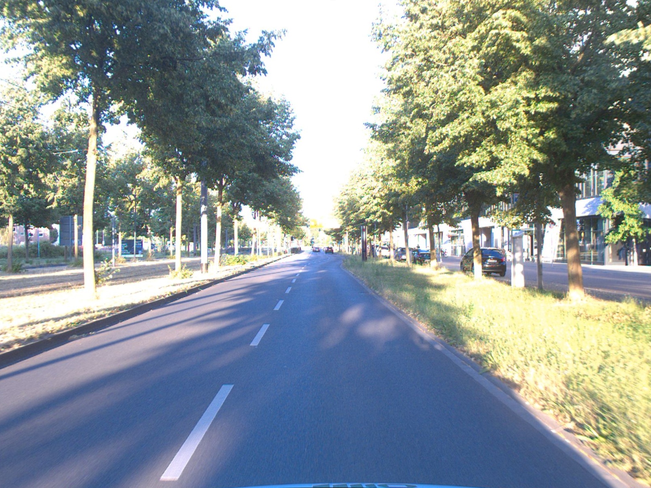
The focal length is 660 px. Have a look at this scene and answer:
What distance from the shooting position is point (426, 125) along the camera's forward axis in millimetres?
16001

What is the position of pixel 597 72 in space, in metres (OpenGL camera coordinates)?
(5.27, 3.17, -12.67)

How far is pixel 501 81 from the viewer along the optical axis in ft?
49.6

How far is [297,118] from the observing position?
118 ft

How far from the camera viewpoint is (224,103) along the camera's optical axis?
15.4 metres

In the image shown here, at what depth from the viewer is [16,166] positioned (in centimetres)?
3541

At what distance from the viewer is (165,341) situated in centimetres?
1036

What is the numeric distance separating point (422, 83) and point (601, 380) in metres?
10.9

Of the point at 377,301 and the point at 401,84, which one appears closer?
the point at 401,84

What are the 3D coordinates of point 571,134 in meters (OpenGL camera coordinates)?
(5.26, 2.23, -14.00)

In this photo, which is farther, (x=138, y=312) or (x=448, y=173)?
(x=448, y=173)

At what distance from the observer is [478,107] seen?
13.5 m

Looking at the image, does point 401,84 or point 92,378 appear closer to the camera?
point 92,378

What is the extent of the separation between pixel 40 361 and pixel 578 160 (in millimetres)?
11756

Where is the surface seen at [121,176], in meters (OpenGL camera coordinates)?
(-15.05, 4.73, -48.50)

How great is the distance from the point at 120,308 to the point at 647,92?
11396mm

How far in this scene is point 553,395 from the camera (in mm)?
6238

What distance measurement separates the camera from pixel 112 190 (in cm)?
4833

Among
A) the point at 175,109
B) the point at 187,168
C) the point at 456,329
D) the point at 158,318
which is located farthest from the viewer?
the point at 187,168

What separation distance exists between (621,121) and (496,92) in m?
2.53

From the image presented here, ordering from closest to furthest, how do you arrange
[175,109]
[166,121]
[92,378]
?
1. [92,378]
2. [175,109]
3. [166,121]

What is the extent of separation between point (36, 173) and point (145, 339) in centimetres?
3068

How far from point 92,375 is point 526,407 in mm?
4754
